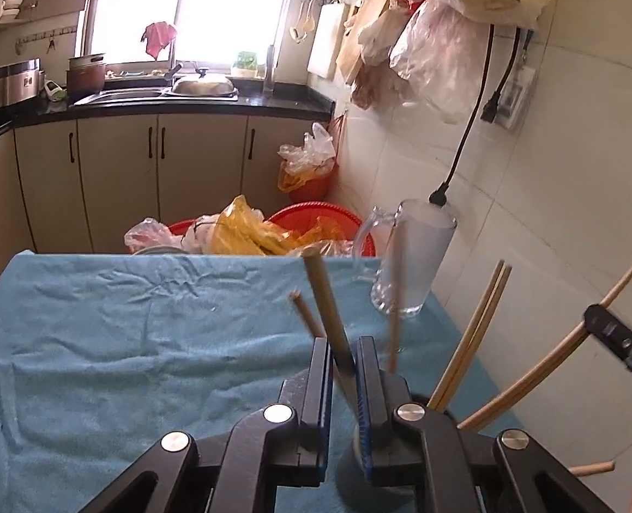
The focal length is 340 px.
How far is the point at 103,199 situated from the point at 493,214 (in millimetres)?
1445

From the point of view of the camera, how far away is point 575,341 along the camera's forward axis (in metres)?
0.17

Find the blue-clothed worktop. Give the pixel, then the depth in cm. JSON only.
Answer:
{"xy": [102, 361], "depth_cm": 30.5}

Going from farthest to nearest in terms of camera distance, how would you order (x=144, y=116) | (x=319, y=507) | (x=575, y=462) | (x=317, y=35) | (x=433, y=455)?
1. (x=317, y=35)
2. (x=144, y=116)
3. (x=575, y=462)
4. (x=319, y=507)
5. (x=433, y=455)

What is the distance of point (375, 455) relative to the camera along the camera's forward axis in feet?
0.22

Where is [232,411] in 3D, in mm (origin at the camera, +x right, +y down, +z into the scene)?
(-85, 152, 300)

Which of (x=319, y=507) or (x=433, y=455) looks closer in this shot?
(x=433, y=455)

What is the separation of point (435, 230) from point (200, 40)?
1.75m

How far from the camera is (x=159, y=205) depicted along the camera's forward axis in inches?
52.82

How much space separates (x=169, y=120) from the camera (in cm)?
115.6

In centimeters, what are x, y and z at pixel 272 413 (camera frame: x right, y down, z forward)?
(-1.2, 4.0, 7.8)

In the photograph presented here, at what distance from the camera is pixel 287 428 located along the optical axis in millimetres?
75

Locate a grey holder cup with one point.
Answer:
(366, 489)

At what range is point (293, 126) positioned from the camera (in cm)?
129.8

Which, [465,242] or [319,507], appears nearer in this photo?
[319,507]

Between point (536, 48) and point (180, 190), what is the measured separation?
1333mm

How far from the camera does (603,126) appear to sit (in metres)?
0.30

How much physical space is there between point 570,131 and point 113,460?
676 millimetres

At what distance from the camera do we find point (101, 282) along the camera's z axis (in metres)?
0.40
